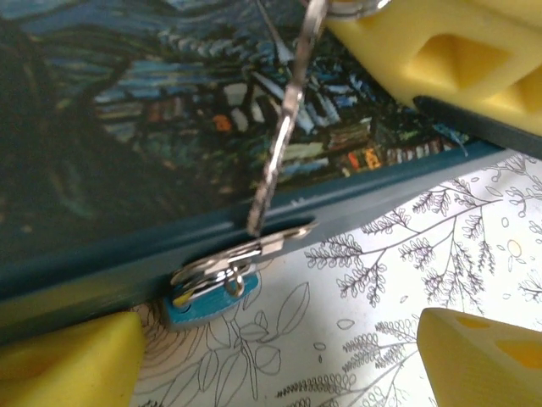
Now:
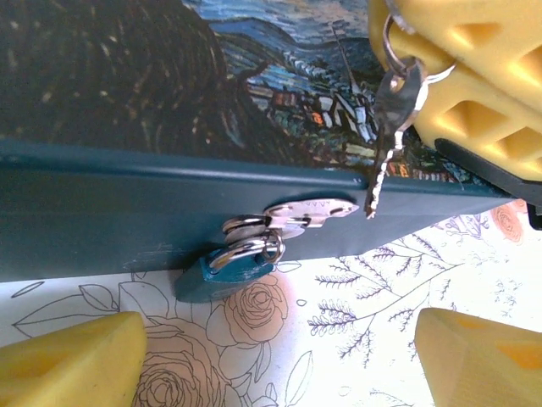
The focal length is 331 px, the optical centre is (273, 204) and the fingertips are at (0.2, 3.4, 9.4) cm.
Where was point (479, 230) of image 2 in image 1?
[523, 164]
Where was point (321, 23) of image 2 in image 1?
out of view
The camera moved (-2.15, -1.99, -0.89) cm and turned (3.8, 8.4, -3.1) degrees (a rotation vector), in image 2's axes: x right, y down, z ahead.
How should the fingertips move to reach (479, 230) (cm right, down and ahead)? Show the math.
Same point in image 1: (523, 164)
Lens distortion: small
Without the rotation = (523, 164) rotated by (-3.8, -8.4, 3.1) degrees = (454, 200)
Shift in y = 200 − 230 = -30 px
Pixels from centre = 200 − 204 = -4 px
Depth = (focal length × move down − pixels from centre × move ahead) / shift = (331 × (-1.99) − (-4) × (-0.89)) / (-30) = (-658.69 − 3.56) / (-30) = -662.25 / (-30) = 22.1 cm
Right of the camera ≈ 13.9 cm
Down from the camera ≈ 1.8 cm
From the fingertips = (right, down, depth) − fingertips = (13.9, 1.8, 22.1) − (0.2, 3.4, 9.4) = (13.7, -1.6, 12.7) cm
Is that point where the fingertips would close? no
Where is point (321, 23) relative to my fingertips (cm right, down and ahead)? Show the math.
Same point in image 1: out of view, so can't triangulate
Depth by eye ≈ 8.6 cm
Right of the camera = (x − centre x) × depth / focal length = (321 − 273) × 8.6 / 331 = 1.2 cm
Down from the camera = (y − centre y) × depth / focal length = (23 − 204) × 8.6 / 331 = -4.7 cm
From the fingertips = (right, down, depth) − fingertips = (1.2, -4.7, 8.6) − (0.2, 3.4, 9.4) = (1.0, -8.1, -0.8) cm
Is that point where the fingertips would close? no
